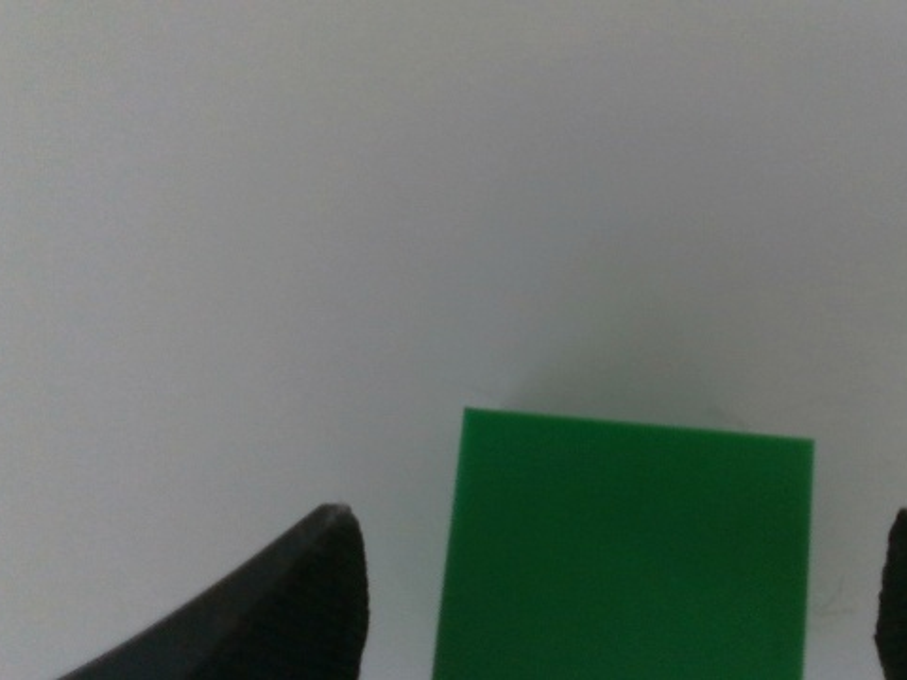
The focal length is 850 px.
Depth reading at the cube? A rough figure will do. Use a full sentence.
The photo places the cube at a depth of 122 mm.
